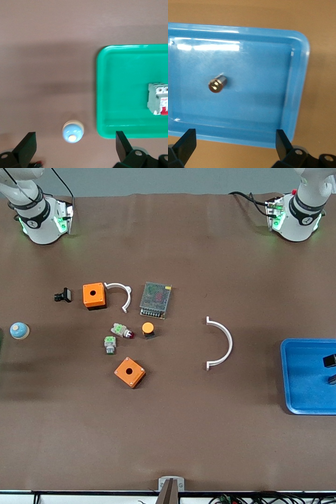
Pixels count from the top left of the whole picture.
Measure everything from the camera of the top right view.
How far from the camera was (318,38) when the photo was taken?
0.294 meters

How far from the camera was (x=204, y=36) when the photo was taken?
28.8 centimetres

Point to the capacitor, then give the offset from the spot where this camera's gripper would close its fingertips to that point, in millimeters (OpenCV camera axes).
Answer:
(217, 83), offset (-48, -65, 104)

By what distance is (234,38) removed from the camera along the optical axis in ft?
0.945

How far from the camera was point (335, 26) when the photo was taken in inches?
11.34

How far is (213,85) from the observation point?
264 mm

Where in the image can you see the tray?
(271, 105)

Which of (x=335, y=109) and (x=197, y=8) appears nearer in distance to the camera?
(x=197, y=8)

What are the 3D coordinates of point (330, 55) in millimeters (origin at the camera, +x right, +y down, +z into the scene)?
(169, -61, 302)

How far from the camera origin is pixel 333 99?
324 mm

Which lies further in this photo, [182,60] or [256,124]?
[256,124]

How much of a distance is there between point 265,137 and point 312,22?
0.277 meters

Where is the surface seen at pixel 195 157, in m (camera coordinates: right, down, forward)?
(-0.161, 0.208, 0.371)

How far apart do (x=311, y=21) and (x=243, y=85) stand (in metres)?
0.197

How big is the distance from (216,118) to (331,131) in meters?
0.289

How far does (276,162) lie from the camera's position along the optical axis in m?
0.087

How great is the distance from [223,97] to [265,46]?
6.11 inches

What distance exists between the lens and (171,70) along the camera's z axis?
31.5cm

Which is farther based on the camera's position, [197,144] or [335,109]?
[197,144]
